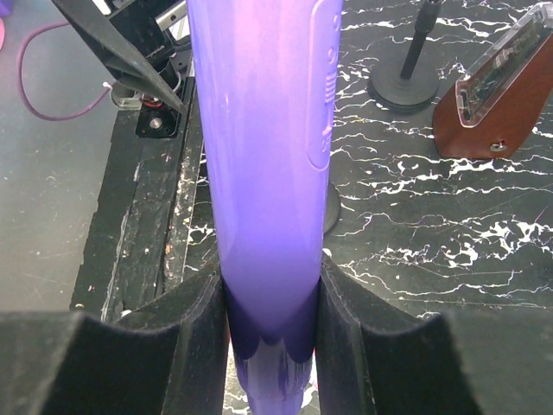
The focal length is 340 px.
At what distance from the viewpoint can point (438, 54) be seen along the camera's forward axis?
56.4 cm

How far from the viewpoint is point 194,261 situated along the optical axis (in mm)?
472

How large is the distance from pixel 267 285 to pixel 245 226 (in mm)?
21

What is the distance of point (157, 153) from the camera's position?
546mm

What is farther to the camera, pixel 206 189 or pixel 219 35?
pixel 206 189

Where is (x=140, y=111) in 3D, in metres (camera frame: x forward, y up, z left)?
(0.574, 0.170, 0.233)

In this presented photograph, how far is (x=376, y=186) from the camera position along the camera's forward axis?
489 millimetres

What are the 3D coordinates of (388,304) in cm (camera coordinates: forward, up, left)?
(8.5, -2.4, -2.8)

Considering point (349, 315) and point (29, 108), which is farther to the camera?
point (29, 108)

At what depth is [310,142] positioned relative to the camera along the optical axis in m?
0.077

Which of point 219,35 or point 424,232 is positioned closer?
point 219,35

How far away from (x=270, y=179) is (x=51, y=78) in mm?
734

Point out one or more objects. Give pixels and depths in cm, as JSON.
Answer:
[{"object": "violet microphone", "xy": [268, 173], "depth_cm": 7.9}]

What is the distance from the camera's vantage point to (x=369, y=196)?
48.4cm

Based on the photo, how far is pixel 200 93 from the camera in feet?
0.247

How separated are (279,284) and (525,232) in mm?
480

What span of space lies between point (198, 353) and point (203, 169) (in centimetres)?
47.6

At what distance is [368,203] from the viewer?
1.576ft
